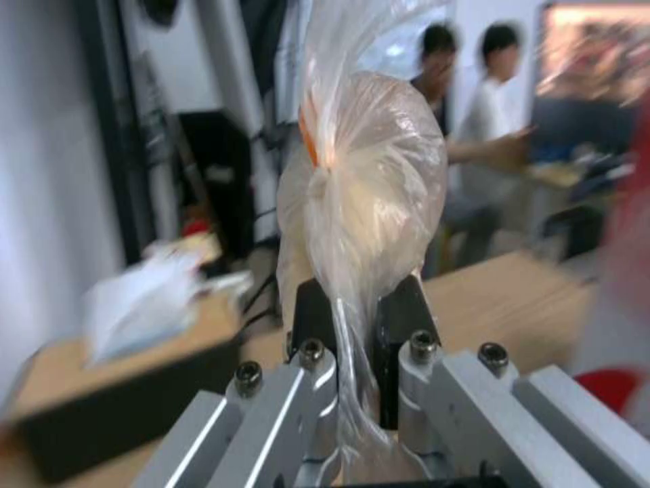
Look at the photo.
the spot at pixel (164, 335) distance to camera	41.4 cm
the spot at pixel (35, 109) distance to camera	53.3 cm
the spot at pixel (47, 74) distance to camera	57.5 cm
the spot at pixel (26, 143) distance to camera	50.1 cm
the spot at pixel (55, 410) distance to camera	34.1 cm
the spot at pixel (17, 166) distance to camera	47.3 cm
